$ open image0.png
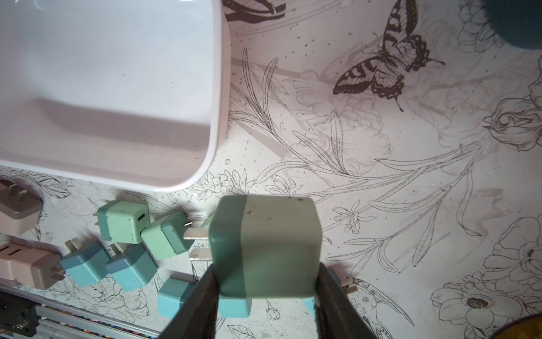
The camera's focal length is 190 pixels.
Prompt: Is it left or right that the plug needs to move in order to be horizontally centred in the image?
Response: right

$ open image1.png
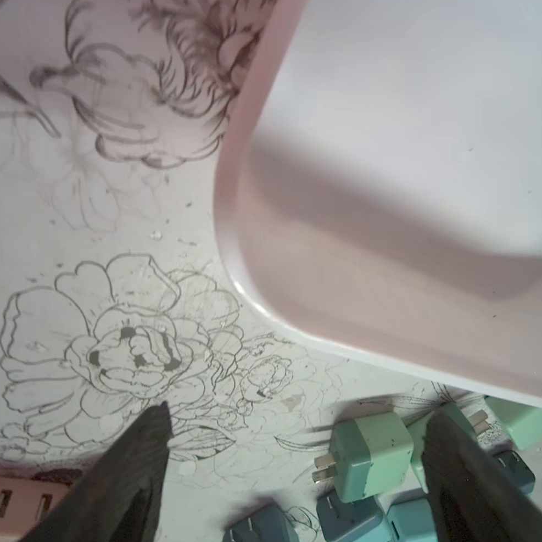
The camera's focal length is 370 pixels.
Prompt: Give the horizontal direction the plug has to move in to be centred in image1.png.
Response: left

